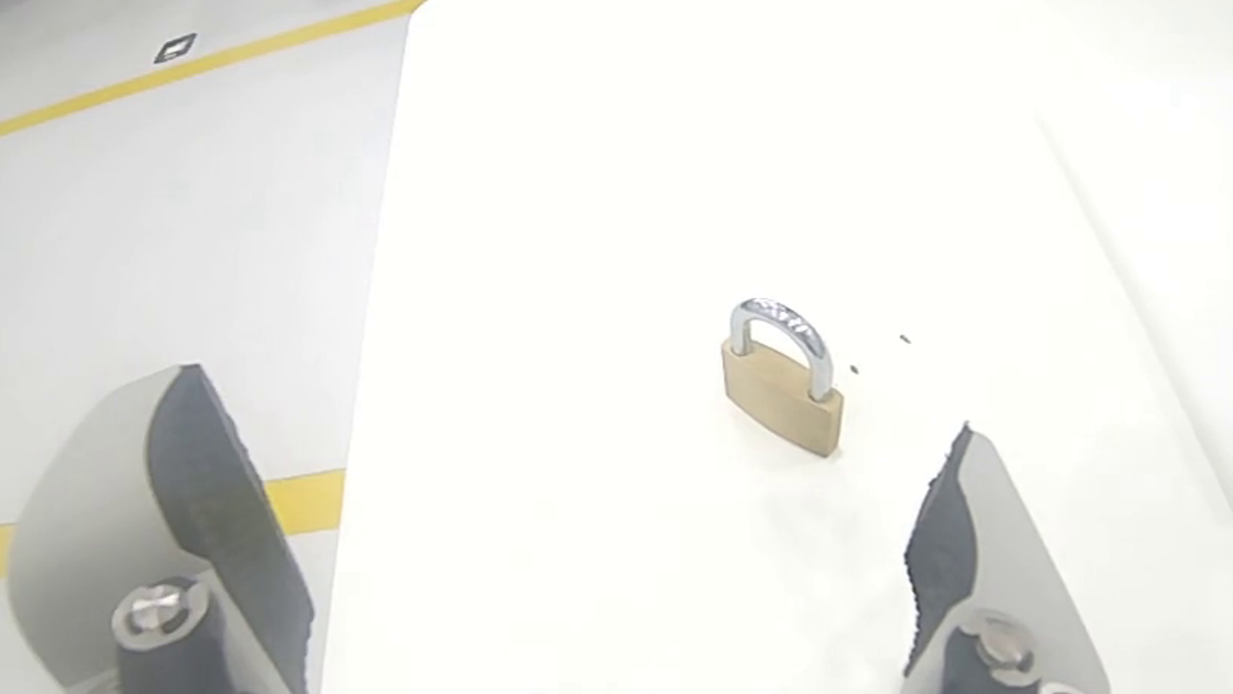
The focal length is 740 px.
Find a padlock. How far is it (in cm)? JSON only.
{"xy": [770, 385], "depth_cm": 25.4}
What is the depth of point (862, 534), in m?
0.244
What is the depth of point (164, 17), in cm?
251.8
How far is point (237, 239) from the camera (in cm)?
169.0
